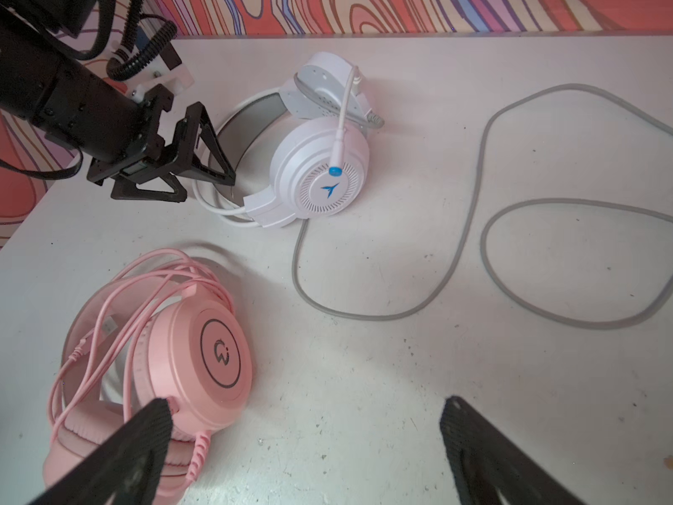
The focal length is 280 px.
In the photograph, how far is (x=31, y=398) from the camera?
0.290 metres

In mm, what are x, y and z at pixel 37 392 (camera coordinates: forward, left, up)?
(292, 349, -153)

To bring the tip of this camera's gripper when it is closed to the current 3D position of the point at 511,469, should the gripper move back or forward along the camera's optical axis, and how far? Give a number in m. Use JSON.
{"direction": "back", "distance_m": 0.026}

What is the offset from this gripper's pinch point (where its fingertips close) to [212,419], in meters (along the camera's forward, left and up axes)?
(0.093, 0.074, -0.058)

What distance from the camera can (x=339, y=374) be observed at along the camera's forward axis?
0.248 metres

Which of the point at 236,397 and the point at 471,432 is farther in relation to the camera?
the point at 236,397

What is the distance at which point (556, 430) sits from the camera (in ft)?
0.695

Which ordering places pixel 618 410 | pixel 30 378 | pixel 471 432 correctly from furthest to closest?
pixel 30 378
pixel 618 410
pixel 471 432

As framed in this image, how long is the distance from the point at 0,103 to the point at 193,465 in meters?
0.255

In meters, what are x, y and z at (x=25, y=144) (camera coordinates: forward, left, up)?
(0.451, 0.565, 0.185)

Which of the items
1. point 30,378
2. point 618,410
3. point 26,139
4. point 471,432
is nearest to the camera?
point 471,432

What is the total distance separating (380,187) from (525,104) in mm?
175

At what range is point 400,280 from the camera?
0.273m

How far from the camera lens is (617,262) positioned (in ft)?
0.818

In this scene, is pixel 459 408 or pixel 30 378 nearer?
pixel 459 408

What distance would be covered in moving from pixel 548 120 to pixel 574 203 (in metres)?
0.096

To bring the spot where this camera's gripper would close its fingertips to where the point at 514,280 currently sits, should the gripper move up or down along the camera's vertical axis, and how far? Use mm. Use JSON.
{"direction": "up", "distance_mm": 28}

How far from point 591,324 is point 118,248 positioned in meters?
0.508

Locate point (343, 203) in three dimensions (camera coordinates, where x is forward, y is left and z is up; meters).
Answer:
(0.288, -0.004, 0.046)

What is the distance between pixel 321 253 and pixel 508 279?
167mm

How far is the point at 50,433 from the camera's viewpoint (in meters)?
0.270

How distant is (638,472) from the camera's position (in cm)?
19.8

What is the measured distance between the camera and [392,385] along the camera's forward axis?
0.782ft

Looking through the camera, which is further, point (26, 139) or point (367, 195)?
point (26, 139)

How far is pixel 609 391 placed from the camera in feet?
0.710

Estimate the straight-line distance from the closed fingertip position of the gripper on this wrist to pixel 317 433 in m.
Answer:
0.165

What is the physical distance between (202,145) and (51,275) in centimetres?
31.1
